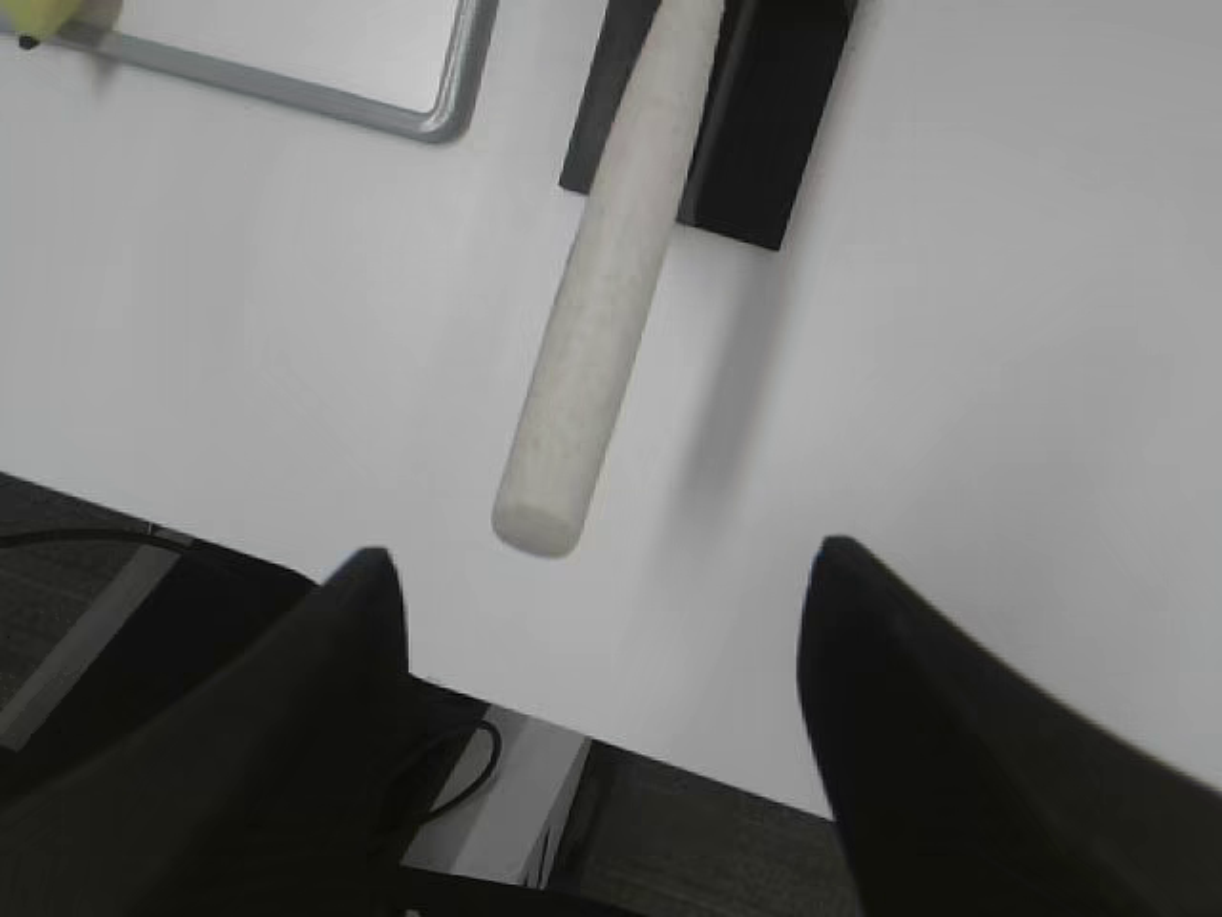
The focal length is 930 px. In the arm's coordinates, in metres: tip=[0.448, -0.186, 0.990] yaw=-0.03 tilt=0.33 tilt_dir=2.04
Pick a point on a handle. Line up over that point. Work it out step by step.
Handle: at (587, 354)
Going straight down, the gripper lands at: (691, 417)
Gap right in the image ≈ -0.012 m
Gap up in the image ≈ 0.031 m
Image right, in the arm's axes = (cos(yaw), sin(yaw)) = (cos(-0.03), sin(-0.03)) = (1.000, -0.030)
Image up, in the arm's axes = (-sin(yaw), cos(yaw)) = (0.030, 1.000)
Move = gap right × image right + gap up × image up = -0.012 × (1.000, -0.030) + 0.031 × (0.030, 1.000) = (-0.011, 0.031) m
Goal = tip + move = (0.448, -0.186) + (-0.011, 0.031) = (0.437, -0.155) m
Length of the move = √((-0.011)² + 0.031²) = 0.033 m
Already lined up (within 0.02 m)? 0.033 ≥ 0.02, so no
